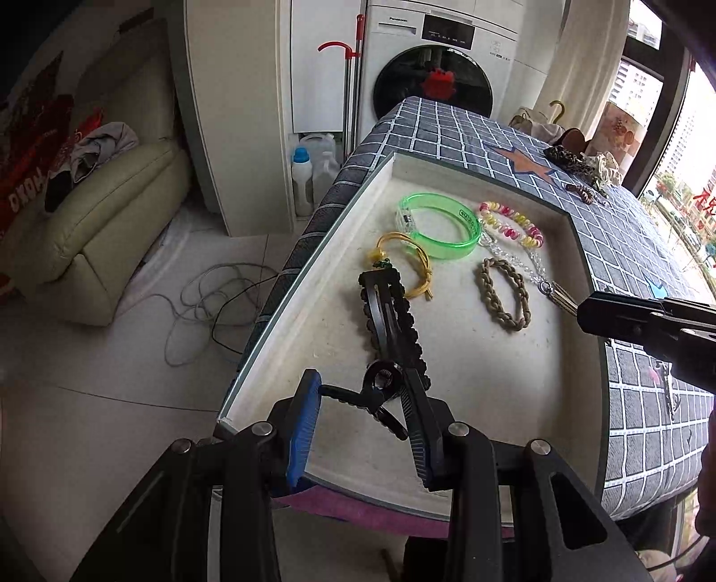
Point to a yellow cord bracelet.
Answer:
(405, 259)

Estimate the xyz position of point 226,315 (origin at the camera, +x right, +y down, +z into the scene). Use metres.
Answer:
(-0.426, 0.029, 0.801)

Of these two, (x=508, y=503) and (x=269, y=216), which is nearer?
(x=508, y=503)

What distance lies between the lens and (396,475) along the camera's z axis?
0.124m

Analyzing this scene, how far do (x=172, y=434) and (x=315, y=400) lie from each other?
0.772 m

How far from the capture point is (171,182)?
0.751 metres

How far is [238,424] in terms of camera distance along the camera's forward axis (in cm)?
11.5

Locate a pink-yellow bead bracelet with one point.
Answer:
[510, 224]

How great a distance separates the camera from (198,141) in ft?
2.495

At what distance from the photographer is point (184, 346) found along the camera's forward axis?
2.384ft

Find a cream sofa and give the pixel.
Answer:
(94, 224)

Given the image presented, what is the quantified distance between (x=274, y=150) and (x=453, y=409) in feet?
2.803

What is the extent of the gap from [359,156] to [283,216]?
0.713 metres

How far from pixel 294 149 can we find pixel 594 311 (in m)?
1.074

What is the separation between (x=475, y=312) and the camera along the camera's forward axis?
0.600ft

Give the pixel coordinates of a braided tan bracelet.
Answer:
[503,288]

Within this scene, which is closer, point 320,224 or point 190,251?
point 320,224

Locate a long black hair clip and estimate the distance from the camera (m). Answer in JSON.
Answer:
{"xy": [394, 320], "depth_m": 0.168}

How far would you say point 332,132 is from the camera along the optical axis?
38.43 inches

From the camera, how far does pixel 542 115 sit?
0.818 meters

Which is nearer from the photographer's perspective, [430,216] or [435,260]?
[435,260]

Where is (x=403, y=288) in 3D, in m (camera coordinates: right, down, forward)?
(0.028, -0.011, 0.177)

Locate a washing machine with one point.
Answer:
(443, 62)
